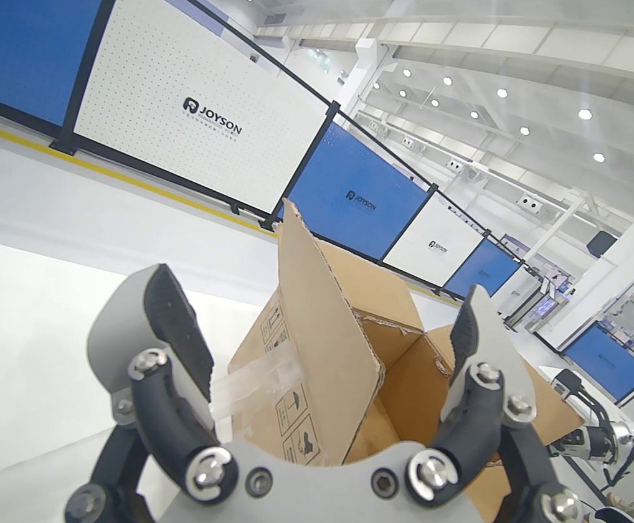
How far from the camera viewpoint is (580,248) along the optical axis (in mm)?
6842

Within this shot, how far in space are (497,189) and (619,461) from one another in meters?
9.765

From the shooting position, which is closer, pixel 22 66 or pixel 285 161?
pixel 22 66

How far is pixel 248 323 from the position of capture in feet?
1.788

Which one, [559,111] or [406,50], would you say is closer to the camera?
[559,111]

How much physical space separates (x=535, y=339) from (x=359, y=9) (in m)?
10.071

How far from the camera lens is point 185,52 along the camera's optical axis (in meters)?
1.792

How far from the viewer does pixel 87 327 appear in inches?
14.51

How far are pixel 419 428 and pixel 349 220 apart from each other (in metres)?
2.619

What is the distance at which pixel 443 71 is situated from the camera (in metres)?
8.461

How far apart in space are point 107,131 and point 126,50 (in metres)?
0.494

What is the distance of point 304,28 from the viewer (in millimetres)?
8898

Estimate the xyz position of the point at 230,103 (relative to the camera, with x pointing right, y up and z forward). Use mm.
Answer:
(-589, 1076, 2035)

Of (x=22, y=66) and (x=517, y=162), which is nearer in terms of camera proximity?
(x=22, y=66)

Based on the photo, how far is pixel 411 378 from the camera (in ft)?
1.621

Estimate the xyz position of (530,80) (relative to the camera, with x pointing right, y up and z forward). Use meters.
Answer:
(5.442, 4.641, 7.287)

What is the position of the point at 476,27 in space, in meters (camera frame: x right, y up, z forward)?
(4.110, 6.089, 7.443)

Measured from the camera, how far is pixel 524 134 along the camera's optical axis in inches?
325.03

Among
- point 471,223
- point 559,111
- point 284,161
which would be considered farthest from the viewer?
point 559,111

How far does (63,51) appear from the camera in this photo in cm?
158.7

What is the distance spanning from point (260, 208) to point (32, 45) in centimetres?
164.0

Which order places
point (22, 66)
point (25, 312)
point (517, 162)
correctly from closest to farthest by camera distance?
point (25, 312) → point (22, 66) → point (517, 162)

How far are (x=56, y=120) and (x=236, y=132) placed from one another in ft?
3.553
